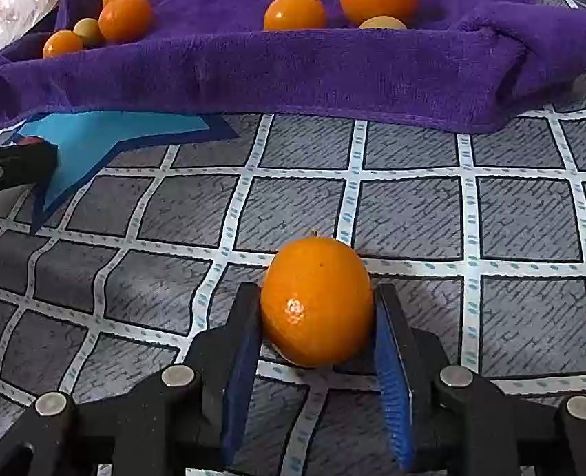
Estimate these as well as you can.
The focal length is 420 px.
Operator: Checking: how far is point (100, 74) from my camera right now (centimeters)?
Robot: Close to 19.9 centimeters.
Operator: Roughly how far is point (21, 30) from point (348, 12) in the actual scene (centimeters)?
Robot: About 36.4 centimeters apart.
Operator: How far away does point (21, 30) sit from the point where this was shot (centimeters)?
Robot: That's 34.3 centimeters.
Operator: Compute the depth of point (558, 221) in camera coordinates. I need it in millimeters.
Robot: Depth: 125 millimeters.
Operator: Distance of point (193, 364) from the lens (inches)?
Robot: Roughly 3.4 inches from the viewpoint.
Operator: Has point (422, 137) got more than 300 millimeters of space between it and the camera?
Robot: No.
